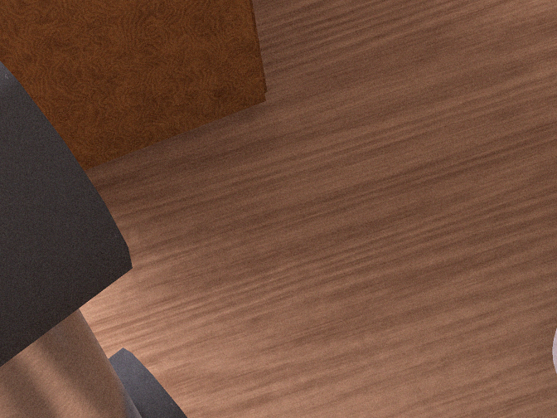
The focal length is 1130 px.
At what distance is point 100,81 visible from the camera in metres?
0.694

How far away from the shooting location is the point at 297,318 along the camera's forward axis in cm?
69.1

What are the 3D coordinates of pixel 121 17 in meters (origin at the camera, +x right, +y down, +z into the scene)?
(-0.091, -0.111, 0.656)

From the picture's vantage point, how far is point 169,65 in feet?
2.317

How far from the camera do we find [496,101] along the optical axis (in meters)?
0.758

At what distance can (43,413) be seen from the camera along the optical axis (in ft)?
1.139

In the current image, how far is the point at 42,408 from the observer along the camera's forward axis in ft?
1.132

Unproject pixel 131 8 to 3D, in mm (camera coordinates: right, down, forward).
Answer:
(-85, -116, 653)

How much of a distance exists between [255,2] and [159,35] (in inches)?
6.19

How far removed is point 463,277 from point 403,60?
0.558 feet

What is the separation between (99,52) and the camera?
67.3cm

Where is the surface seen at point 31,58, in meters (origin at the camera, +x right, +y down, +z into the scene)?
(-0.143, -0.087, 0.654)

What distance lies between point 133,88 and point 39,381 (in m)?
0.397

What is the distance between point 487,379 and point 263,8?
31.7 cm

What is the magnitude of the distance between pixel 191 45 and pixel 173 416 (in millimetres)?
308

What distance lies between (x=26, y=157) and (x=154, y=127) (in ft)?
1.566

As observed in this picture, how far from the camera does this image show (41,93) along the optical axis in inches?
26.84

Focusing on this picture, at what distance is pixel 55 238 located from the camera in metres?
0.283
